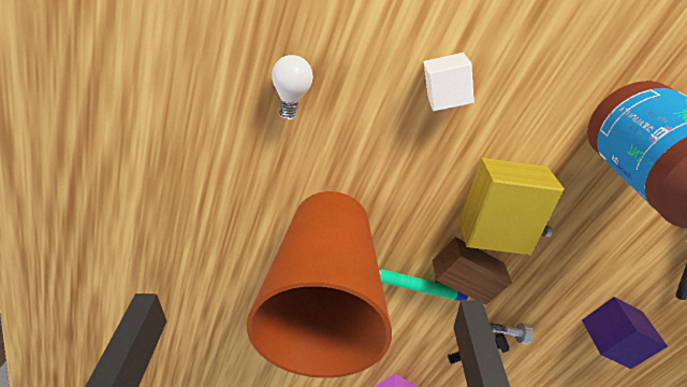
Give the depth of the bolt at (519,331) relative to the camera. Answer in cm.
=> 38.7 cm
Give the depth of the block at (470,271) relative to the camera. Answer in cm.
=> 33.2 cm
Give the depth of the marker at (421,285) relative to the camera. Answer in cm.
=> 36.2 cm
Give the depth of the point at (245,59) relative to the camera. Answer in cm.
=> 27.1 cm
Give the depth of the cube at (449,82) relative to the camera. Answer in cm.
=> 24.8 cm
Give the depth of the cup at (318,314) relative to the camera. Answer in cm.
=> 30.5 cm
